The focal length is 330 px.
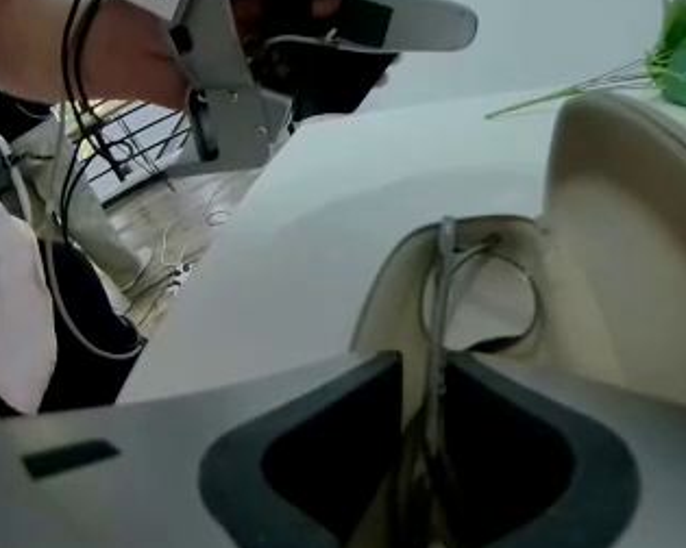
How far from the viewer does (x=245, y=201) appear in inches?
12.16

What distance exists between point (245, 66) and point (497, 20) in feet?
2.48

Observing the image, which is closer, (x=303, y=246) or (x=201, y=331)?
(x=201, y=331)

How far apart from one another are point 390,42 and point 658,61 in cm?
30.9

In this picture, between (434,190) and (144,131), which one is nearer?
(434,190)

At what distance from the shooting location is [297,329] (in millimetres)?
188

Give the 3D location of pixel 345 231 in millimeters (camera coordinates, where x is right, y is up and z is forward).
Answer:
(1, 30, 233)

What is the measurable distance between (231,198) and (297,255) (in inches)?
75.71

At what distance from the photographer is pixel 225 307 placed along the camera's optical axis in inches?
8.59

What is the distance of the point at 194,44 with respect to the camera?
0.12m

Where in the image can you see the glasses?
(478, 288)

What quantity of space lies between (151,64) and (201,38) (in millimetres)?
51

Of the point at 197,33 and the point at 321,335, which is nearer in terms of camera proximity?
the point at 197,33

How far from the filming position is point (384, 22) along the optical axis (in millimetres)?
125

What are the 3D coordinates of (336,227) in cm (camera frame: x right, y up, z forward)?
(-0.5, 3.3, 23.9)

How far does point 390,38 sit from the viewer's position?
5.21 inches

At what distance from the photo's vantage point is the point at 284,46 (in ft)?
0.48

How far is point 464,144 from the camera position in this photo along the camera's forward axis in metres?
0.26
